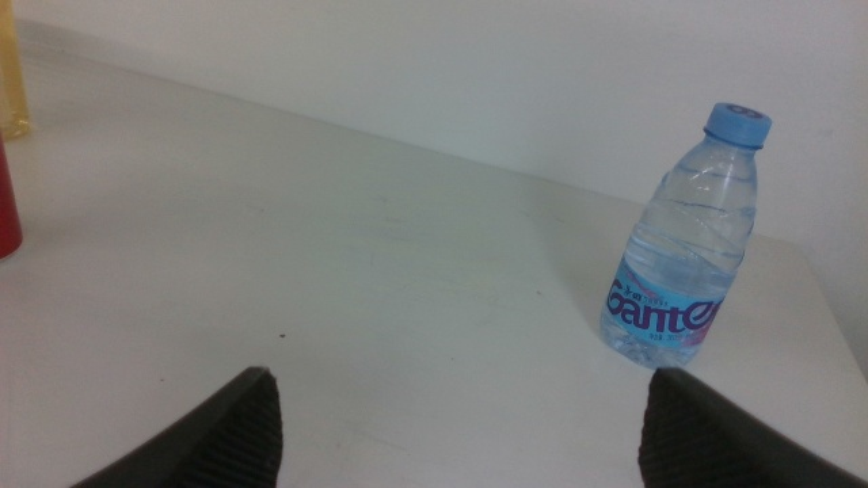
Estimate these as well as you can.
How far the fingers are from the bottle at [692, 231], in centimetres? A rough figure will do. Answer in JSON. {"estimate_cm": 27}
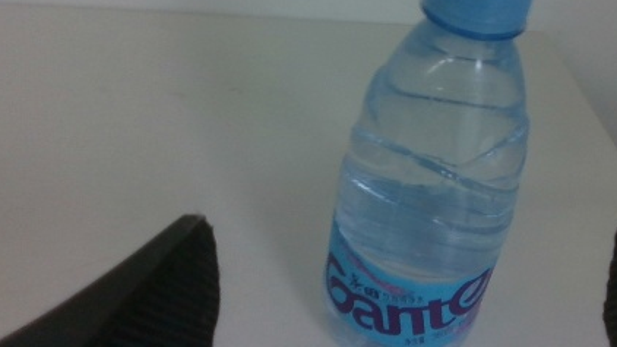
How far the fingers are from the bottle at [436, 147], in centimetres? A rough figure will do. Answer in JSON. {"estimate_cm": 9}
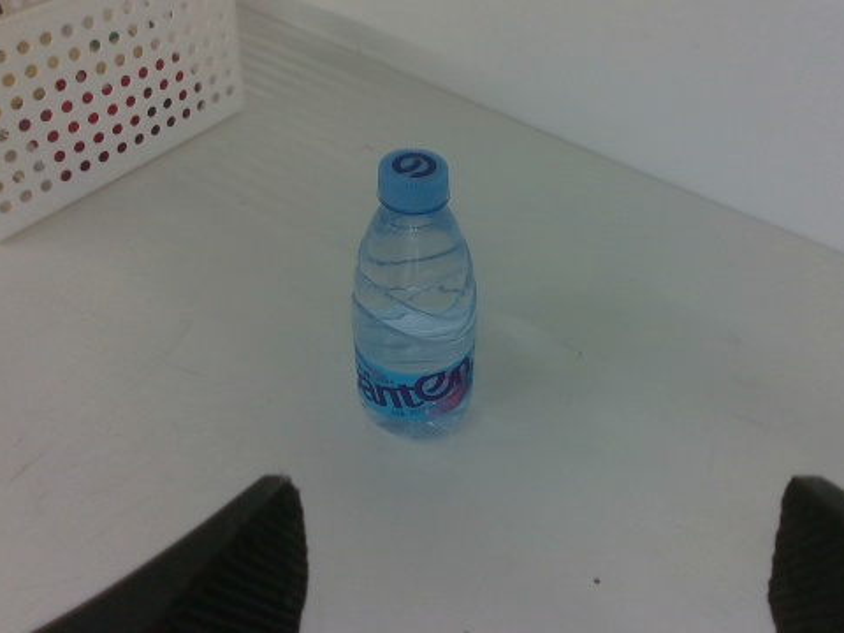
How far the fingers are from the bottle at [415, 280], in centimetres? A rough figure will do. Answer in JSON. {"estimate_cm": 27}
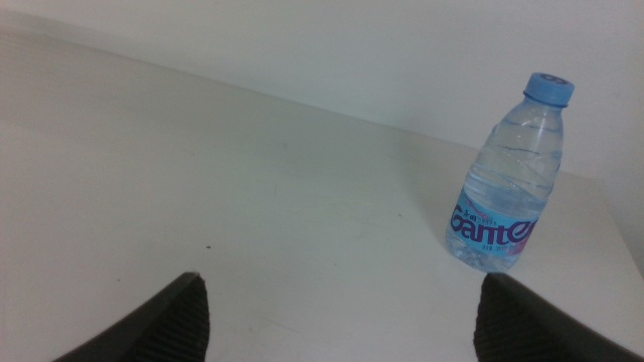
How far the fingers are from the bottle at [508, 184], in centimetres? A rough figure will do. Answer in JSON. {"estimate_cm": 27}
